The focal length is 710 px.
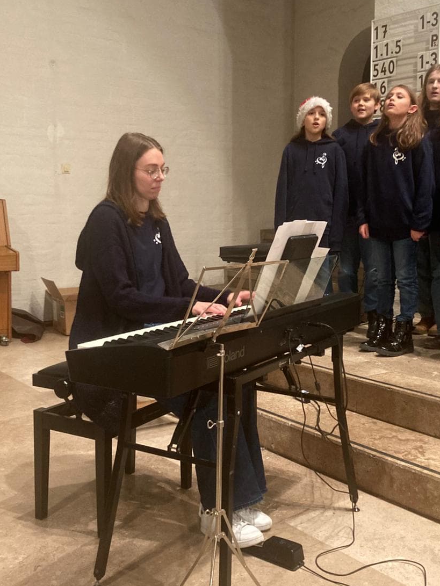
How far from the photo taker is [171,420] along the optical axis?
3.76m

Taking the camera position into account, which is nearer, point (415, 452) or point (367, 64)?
point (415, 452)

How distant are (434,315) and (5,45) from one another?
417 centimetres

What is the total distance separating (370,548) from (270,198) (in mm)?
5936

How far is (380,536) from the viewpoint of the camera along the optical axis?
2.46 m

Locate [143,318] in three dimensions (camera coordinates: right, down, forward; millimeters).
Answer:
(-260, 86, 2417)

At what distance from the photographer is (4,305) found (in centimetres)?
558

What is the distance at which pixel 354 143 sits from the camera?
14.0 ft

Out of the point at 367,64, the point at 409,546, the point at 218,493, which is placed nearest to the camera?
the point at 218,493

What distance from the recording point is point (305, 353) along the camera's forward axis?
7.63 feet

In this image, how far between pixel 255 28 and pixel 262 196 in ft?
5.91

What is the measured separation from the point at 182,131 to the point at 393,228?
3.82 m

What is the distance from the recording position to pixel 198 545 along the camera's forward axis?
239 cm

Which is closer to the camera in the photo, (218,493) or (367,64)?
(218,493)

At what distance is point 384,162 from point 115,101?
3.51 metres

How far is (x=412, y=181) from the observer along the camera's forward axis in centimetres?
381

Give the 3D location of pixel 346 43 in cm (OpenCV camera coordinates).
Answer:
(130, -258, 726)

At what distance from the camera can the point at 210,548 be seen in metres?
2.37

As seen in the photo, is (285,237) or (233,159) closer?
(285,237)

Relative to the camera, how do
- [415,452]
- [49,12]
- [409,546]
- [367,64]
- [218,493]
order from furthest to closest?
1. [367,64]
2. [49,12]
3. [415,452]
4. [409,546]
5. [218,493]

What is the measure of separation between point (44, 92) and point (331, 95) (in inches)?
119

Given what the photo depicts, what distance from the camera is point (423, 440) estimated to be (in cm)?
300

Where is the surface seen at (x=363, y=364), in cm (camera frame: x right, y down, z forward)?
(74, 37, 364)
